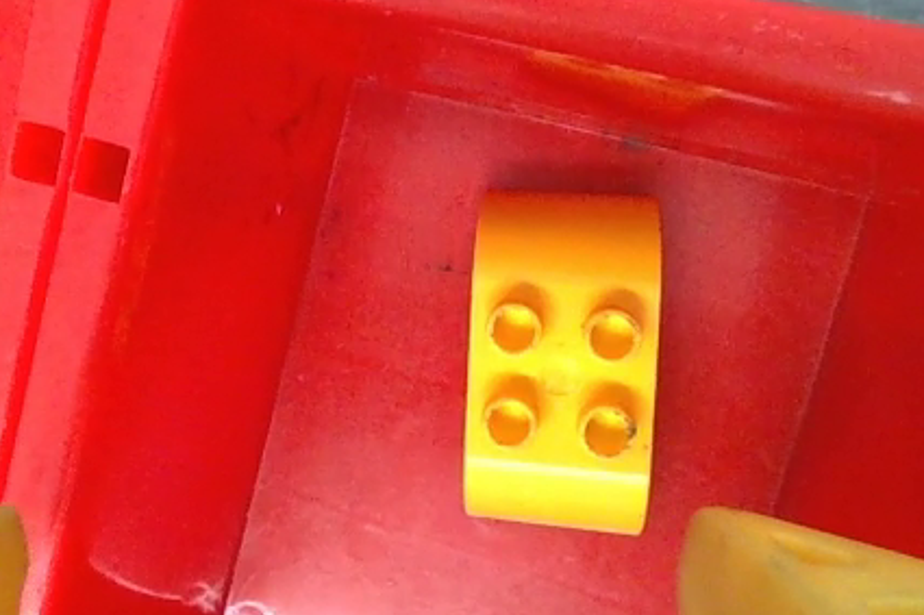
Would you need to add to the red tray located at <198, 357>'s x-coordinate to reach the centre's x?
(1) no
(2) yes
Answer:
(2)
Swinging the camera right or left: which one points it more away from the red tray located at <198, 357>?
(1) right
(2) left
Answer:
(1)
